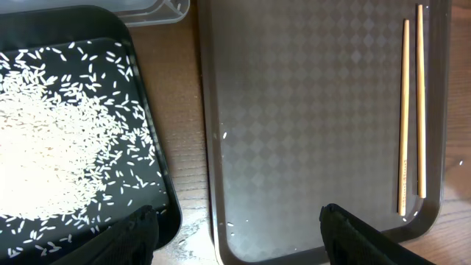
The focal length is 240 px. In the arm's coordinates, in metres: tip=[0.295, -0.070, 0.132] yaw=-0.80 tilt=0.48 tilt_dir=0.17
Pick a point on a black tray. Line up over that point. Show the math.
Black tray: pixel (302, 56)
Going straight down, the gripper lands at: (194, 157)
Gap right in the picture ≈ 0.111 m
Gap up in the picture ≈ 0.104 m
Picture right, in the arm's axes = (cos(yaw), sin(yaw)) = (cos(-0.80), sin(-0.80)) = (0.697, -0.717)
Picture up, in the arm's axes = (-sin(yaw), cos(yaw)) = (0.717, 0.697)
Move = gap right × picture right + gap up × picture up = 0.111 × (0.697, -0.717) + 0.104 × (0.717, 0.697) = (0.152, -0.007) m
Target = tip + move = (0.295, -0.070) + (0.152, -0.007) = (0.447, -0.077) m
Length of the move = √(0.152² + (-0.007)²) = 0.152 m
Already lined up (within 0.02 m)? 0.152 ≥ 0.02, so no
